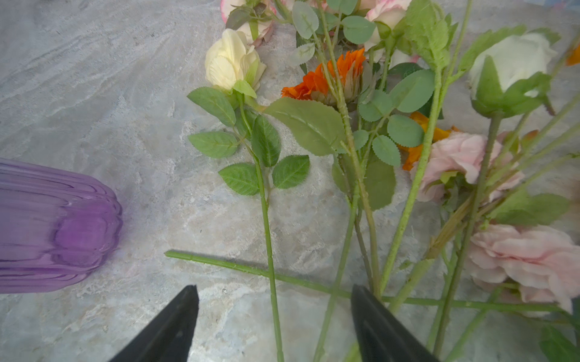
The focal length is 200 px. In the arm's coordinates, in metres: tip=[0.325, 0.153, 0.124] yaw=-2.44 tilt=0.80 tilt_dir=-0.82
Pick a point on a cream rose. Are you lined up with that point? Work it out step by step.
Cream rose: pixel (230, 58)
Where the gripper would land if it went straight down: (278, 275)
Error right in the image: about -0.049 m
Error up in the image: about 0.217 m
Image right, in the arm's axes = (cos(yaw), sin(yaw)) = (cos(-2.44), sin(-2.44)) = (-0.764, -0.645)
Image up, in the arm's axes = (-sin(yaw), cos(yaw)) = (0.645, -0.764)
Move = error right * image right + error up * image up = -0.049 * (-0.764, -0.645) + 0.217 * (0.645, -0.764) = (0.177, -0.134) m
New position = tip + move = (0.325, 0.153) + (0.177, -0.134) = (0.502, 0.019) m
Distance to move = sqrt(0.177^2 + (-0.134)^2) = 0.222 m
Lined up (within 0.02 m)? 0.222 >= 0.02, so no
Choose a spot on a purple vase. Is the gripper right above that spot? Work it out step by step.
Purple vase: pixel (43, 200)
Where the gripper would land if it went straight down: (278, 275)
Error right in the image: about -0.196 m
Error up in the image: about 0.061 m
Image right, in the arm's axes = (cos(yaw), sin(yaw)) = (cos(-2.44), sin(-2.44)) = (-0.764, -0.645)
Image up, in the arm's axes = (-sin(yaw), cos(yaw)) = (0.645, -0.764)
Move = error right * image right + error up * image up = -0.196 * (-0.764, -0.645) + 0.061 * (0.645, -0.764) = (0.189, 0.080) m
New position = tip + move = (0.325, 0.153) + (0.189, 0.080) = (0.514, 0.233) m
Distance to move = sqrt(0.189^2 + 0.080^2) = 0.205 m
Lined up (within 0.02 m)? 0.205 >= 0.02, so no
